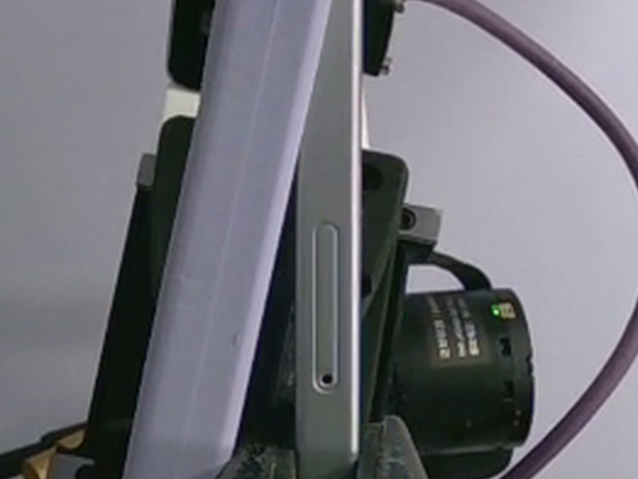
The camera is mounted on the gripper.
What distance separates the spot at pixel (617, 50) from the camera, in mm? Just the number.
815
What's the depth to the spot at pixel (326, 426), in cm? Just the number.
12.3
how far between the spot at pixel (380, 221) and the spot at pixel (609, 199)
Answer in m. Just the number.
0.600
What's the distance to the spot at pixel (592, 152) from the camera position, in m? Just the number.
0.813
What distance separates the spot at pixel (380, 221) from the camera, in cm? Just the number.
25.5
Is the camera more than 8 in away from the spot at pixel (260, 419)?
no
